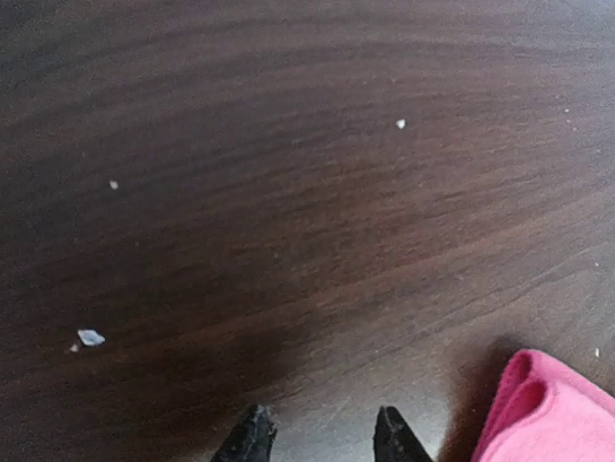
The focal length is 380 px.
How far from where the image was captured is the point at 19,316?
92mm

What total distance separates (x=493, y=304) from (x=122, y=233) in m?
0.147

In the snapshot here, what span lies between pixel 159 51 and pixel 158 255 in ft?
0.242

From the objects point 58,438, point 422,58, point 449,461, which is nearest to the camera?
point 58,438

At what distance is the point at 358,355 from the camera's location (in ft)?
0.411

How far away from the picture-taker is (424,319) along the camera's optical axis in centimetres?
13.6

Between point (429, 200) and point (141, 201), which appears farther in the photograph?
point (429, 200)

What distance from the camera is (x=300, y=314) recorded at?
122mm

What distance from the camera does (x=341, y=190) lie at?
134 millimetres

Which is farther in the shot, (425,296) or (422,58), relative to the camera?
(422,58)

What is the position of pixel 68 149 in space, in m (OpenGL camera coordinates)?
(-0.078, 0.026, -0.106)

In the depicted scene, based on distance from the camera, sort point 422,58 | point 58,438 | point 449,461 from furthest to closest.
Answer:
point 422,58 > point 449,461 > point 58,438

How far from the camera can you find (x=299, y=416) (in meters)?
0.115

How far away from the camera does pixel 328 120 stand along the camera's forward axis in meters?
0.138

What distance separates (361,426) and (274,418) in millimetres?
32

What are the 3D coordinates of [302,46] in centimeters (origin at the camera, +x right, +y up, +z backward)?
(-0.2, 7.4, -14.0)

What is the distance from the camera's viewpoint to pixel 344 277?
5.06 inches

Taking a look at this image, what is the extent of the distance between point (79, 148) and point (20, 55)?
0.050 m

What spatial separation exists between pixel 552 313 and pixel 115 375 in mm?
192

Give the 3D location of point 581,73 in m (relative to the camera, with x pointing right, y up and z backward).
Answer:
(0.208, 0.119, -0.220)

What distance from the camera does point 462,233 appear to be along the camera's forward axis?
5.86 inches

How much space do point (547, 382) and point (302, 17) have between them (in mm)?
196
